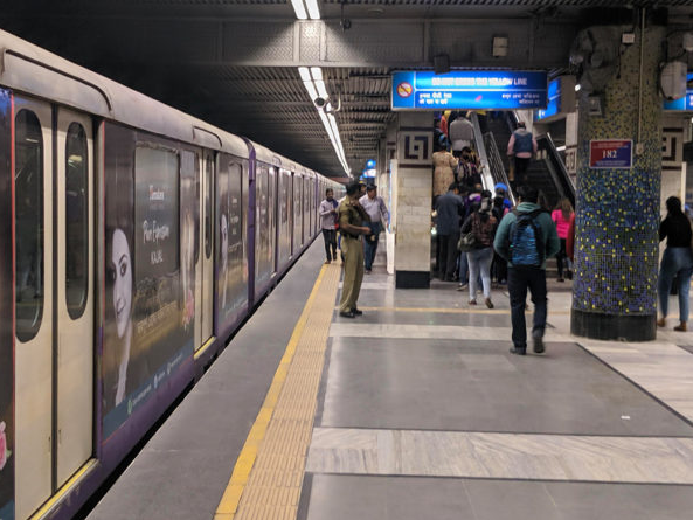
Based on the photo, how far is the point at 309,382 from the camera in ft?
22.8

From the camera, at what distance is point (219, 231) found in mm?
8244

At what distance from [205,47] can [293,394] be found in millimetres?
5639

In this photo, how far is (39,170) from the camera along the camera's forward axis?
131 inches

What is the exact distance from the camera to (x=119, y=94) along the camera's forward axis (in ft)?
14.6

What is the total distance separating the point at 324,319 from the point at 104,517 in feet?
21.3

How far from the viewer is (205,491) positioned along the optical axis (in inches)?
177

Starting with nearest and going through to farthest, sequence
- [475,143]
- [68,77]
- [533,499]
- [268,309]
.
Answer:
[68,77]
[533,499]
[268,309]
[475,143]

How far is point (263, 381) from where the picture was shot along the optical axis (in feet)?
23.7

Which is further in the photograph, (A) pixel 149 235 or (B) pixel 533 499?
(A) pixel 149 235

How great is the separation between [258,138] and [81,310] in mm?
25906

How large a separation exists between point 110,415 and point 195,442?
1116mm

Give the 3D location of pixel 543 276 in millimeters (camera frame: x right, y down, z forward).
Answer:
(1997, 160, 8091)

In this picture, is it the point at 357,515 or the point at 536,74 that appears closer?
the point at 357,515

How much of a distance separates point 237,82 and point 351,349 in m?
7.36

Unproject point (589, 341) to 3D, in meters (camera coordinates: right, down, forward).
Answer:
(2.83, 0.95, 9.38)

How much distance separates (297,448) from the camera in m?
5.17

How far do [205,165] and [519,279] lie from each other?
134 inches

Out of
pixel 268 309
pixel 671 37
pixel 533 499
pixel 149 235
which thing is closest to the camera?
pixel 533 499

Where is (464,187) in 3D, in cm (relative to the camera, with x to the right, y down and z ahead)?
(253, -157, 1701)

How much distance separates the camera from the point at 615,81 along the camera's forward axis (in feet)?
31.4

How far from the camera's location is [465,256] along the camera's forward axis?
47.3 ft

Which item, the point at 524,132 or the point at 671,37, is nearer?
the point at 671,37
